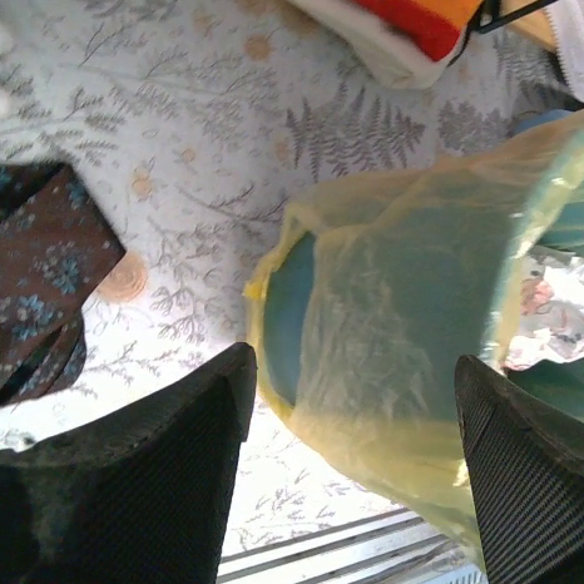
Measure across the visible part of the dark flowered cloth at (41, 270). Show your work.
Real span: about 15.1 cm
Opposite edges: (41, 166), (41, 395)
Span in pixels = 395 - 166 = 229 px
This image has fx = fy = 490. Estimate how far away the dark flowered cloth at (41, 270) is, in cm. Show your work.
Distance = focal length * real span / span in pixels = 490 * 15.1 / 229 = 32.3 cm
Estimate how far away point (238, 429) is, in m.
0.133
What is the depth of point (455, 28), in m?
0.426
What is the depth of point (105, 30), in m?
0.330
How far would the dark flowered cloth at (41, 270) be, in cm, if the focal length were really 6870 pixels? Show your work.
Distance = focal length * real span / span in pixels = 6870 * 15.1 / 229 = 453.0 cm
